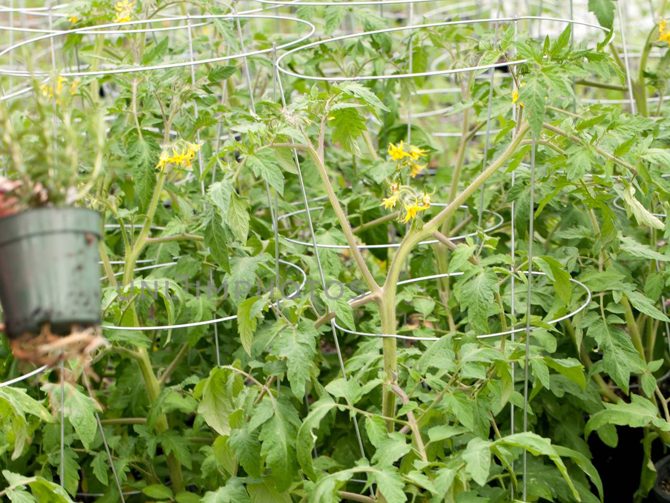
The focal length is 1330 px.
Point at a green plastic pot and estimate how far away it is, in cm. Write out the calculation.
Location: (45, 268)
Endpoints: (32, 209), (61, 332)
Apparent size = sqrt((61 - 32)**2 + (332 - 209)**2) = 126 px
Real size ~ 9.4 cm
Distance = focal length * real size / apparent size = 1330 * 9.4 / 126 = 99.2 cm
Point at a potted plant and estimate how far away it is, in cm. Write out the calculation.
Location: (46, 212)
Endpoints: (49, 77), (49, 331)
Apparent size = 331 - 77 = 254 px
Real size ~ 19.2 cm
Distance = focal length * real size / apparent size = 1330 * 19.2 / 254 = 100.5 cm
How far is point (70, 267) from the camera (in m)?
1.002
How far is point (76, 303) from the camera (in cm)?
99.8
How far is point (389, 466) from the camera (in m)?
1.376
